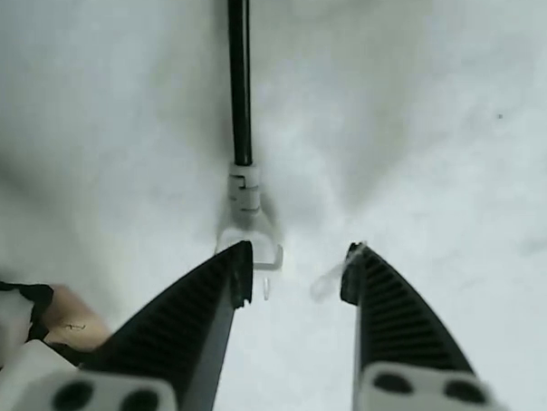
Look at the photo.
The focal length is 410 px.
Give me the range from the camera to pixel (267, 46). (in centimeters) About 11.1 cm.
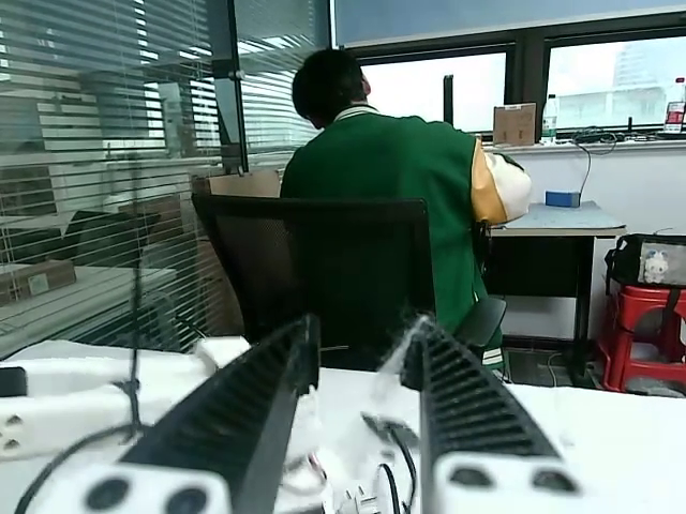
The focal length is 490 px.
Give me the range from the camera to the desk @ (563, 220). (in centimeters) About 144.0 cm.
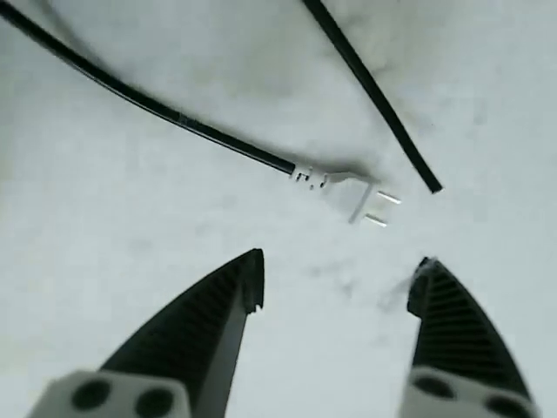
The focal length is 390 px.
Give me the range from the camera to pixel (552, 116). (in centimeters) About 20.2 cm.
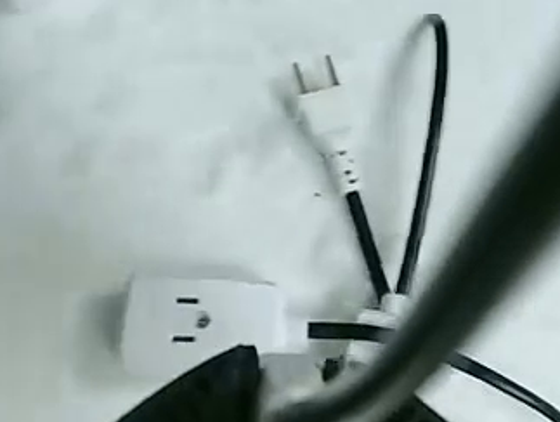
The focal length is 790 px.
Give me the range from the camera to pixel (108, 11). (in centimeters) About 30.2 cm.
